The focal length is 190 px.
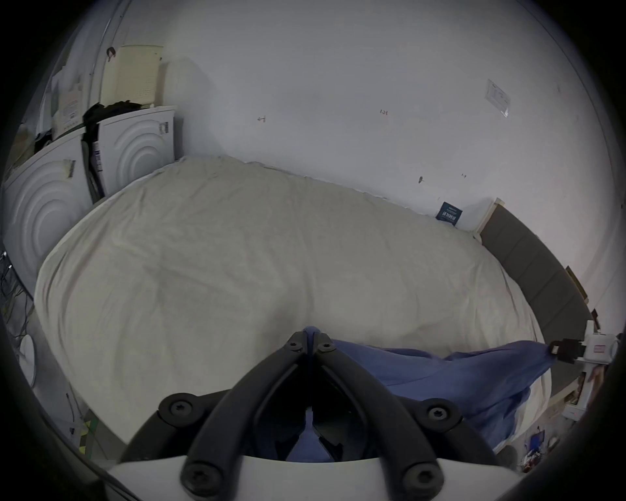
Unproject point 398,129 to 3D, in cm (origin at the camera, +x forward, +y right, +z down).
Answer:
(78.1, 45.2, -65.1)

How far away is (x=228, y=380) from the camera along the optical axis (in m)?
0.20

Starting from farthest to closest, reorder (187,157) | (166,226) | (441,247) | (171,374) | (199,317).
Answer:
1. (187,157)
2. (441,247)
3. (166,226)
4. (199,317)
5. (171,374)

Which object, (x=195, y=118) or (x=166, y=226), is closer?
(x=166, y=226)

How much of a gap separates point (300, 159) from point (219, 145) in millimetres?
545

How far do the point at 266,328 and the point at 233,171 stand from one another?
74.4cm

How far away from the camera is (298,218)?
548mm

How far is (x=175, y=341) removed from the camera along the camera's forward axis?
215mm

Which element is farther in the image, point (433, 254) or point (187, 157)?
point (187, 157)

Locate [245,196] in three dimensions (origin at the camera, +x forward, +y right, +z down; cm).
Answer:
(58.5, -23.0, -18.6)

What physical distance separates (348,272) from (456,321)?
1.068 ft

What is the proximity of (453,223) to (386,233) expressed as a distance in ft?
2.70

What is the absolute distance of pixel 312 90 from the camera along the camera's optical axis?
731 millimetres

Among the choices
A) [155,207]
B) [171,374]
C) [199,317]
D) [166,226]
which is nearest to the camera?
[171,374]

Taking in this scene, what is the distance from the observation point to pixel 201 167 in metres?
0.73

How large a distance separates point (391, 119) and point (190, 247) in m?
1.05

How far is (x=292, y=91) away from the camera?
0.74m

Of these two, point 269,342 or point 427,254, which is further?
point 427,254

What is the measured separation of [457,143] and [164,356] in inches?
55.73

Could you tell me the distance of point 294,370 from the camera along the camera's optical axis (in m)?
0.07

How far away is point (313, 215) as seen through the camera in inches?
23.08

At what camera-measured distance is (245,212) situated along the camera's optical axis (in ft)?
1.66

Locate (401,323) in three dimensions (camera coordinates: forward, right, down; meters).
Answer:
(0.341, 0.183, 0.149)
